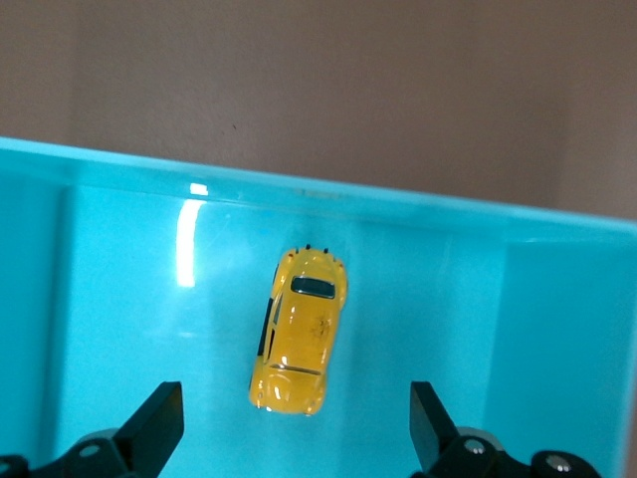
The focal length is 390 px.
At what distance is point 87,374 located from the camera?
9.62 inches

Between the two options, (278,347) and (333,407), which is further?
(333,407)

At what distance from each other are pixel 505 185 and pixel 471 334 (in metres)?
0.107

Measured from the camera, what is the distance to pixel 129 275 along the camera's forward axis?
0.792ft

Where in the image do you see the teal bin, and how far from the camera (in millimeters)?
[109,300], 242 millimeters

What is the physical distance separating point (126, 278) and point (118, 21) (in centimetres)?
15.8

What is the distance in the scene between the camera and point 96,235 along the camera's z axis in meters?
0.237

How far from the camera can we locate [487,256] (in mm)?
268

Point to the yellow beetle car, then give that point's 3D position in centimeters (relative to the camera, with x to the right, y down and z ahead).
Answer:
[299, 332], at (-1.2, 4.9, 21.2)

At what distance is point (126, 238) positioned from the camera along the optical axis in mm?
239

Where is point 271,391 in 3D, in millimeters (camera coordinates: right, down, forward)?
(-28, 83, 215)

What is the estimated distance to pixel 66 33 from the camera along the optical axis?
0.230 meters

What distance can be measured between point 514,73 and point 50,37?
11.71 inches

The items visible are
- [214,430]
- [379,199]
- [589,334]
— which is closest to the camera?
[379,199]

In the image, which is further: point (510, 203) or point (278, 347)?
point (510, 203)

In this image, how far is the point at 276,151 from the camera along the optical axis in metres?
0.248

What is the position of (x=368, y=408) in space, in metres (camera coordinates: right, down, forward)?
(0.033, 0.115, 0.267)

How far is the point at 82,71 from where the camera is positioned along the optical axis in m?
0.233

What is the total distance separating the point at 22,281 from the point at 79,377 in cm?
7.3
